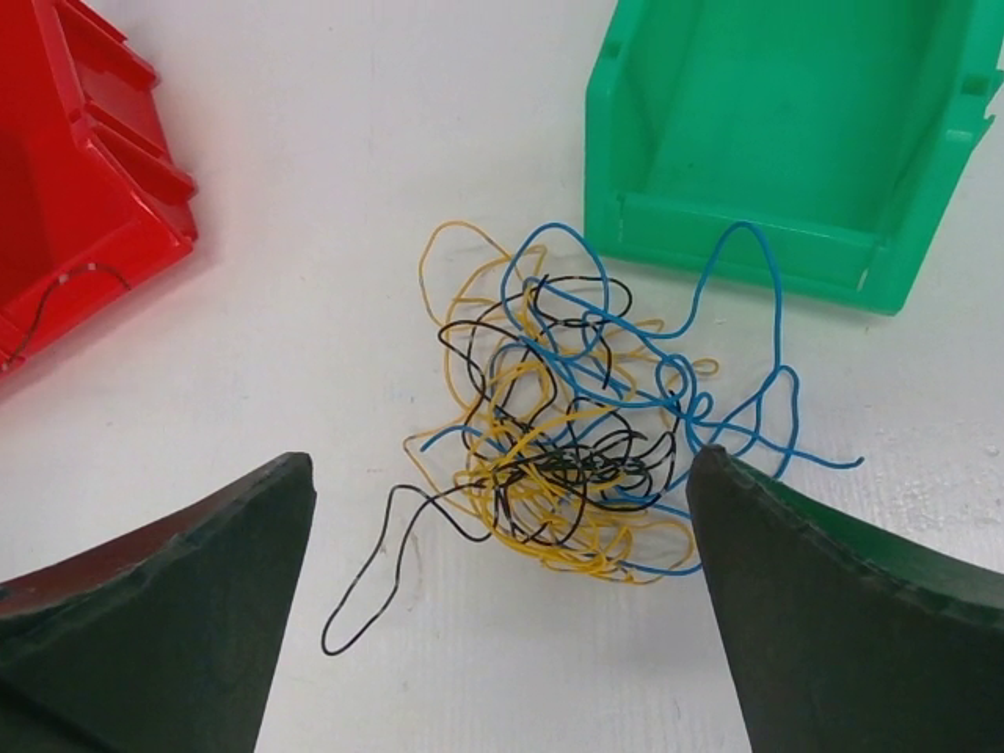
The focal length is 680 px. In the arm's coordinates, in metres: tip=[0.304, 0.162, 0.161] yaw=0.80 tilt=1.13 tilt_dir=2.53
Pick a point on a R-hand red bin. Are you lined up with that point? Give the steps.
R-hand red bin: at (8, 157)
Spot straight below the gripper: (612, 498)
Gap right in the picture ≈ -0.364 m
Gap up in the picture ≈ 0.215 m
Picture right, in the arm's axes = (cos(yaw), sin(yaw)) = (cos(0.80), sin(0.80)) = (0.697, 0.717)
Picture up, in the arm's axes = (-sin(yaw), cos(yaw)) = (-0.717, 0.697)
Move = gap right * picture right + gap up * picture up = -0.364 * (0.697, 0.717) + 0.215 * (-0.717, 0.697) = (-0.408, -0.111) m
New position = tip + move = (0.304, 0.162) + (-0.408, -0.111) = (-0.104, 0.051) m
Distance to move = sqrt((-0.408)^2 + (-0.111)^2) = 0.423 m
Lined up (within 0.02 m)? 0.423 >= 0.02, so no
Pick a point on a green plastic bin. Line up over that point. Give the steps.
Green plastic bin: at (789, 110)
Spot straight below the gripper: (612, 498)
Gap right in the picture ≈ 0.084 m
Gap up in the picture ≈ 0.165 m
Picture right, in the arm's axes = (cos(yaw), sin(yaw)) = (cos(0.80), sin(0.80)) = (0.697, 0.717)
Picture up, in the arm's axes = (-sin(yaw), cos(yaw)) = (-0.717, 0.697)
Move = gap right * picture right + gap up * picture up = 0.084 * (0.697, 0.717) + 0.165 * (-0.717, 0.697) = (-0.060, 0.175) m
New position = tip + move = (0.304, 0.162) + (-0.060, 0.175) = (0.244, 0.337) m
Distance to move = sqrt((-0.060)^2 + 0.175^2) = 0.185 m
Lined up before the move (within 0.02 m)? 0.185 >= 0.02, so no
